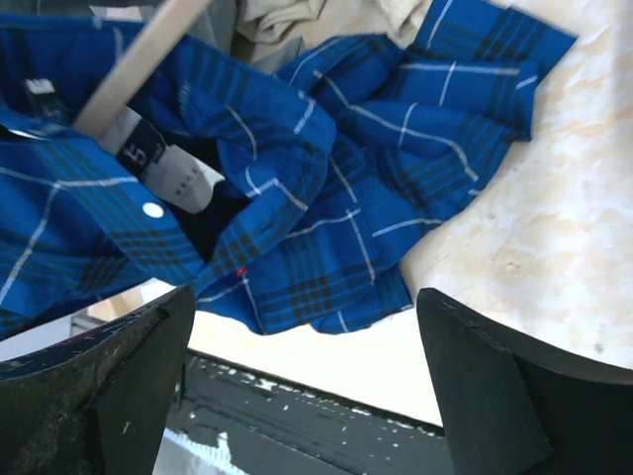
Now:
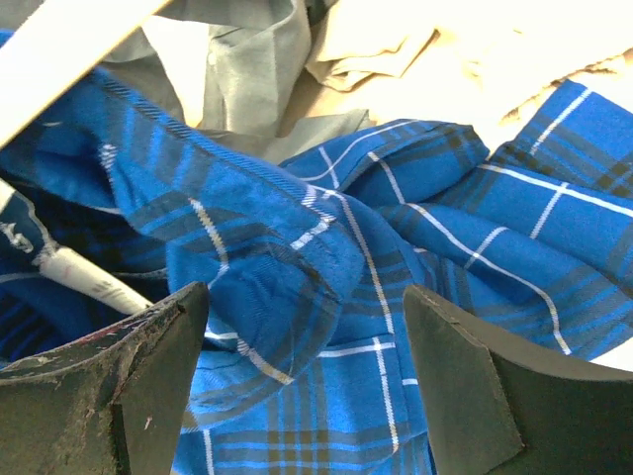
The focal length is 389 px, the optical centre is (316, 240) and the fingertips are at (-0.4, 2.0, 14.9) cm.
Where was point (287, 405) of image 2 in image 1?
[298, 266]
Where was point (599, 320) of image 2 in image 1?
[487, 145]
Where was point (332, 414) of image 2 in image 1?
[327, 262]
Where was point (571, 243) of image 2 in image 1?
[463, 102]
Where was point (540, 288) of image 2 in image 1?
[451, 140]
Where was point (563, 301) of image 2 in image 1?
[465, 143]
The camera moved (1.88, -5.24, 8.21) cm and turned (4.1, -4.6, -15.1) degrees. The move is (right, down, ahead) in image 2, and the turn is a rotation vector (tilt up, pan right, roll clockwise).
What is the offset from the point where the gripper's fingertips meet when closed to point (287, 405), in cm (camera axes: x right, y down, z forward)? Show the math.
Match in image 1: (298, 266)
Lens distortion: small
With the camera's turn undone = (298, 266) rotated by (-4.1, 4.6, 15.1) degrees = (319, 292)
Shift in y = 292 - 405 = -113 px
Pixels from centre = 292 - 240 = 52 px
Depth = (focal length * move down - pixels from centre * move ahead) / shift = (389 * (-5.24) - 52 * 8.21) / (-113) = (-2038.36 - 426.92) / (-113) = -2465.28 / (-113) = 21.8 cm
Right of the camera = (x - centre x) * depth / focal length = (287 - 316) * 21.8 / 389 = -1.6 cm
Down from the camera = (y - centre y) * depth / focal length = (405 - 240) * 21.8 / 389 = 9.2 cm
Offset = (right, down, depth) - fingertips = (-1.6, 9.2, 21.8) - (-0.4, 2.0, 14.9) = (-1.2, 7.2, 6.9) cm
If I closed now, would that point be between the fingertips? no
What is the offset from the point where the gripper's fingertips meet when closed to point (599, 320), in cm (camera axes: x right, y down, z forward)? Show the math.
Match in image 1: (487, 145)
Lens distortion: small
With the camera's turn undone = (487, 145) rotated by (-4.1, 4.6, 15.1) degrees = (539, 224)
Shift in y = 224 - 320 = -96 px
Pixels from centre = 224 - 240 = -16 px
Depth = (focal length * move down - pixels from centre * move ahead) / shift = (389 * (-5.24) - (-16) * 8.21) / (-96) = (-2038.36 - (-131.36)) / (-96) = -1907 / (-96) = 19.9 cm
Right of the camera ~ 14.7 cm
Down from the camera ~ 4.1 cm
Offset = (right, down, depth) - fingertips = (14.7, 4.1, 19.9) - (-0.4, 2.0, 14.9) = (15.1, 2.1, 5.0) cm
If I closed now, would that point be between the fingertips? no
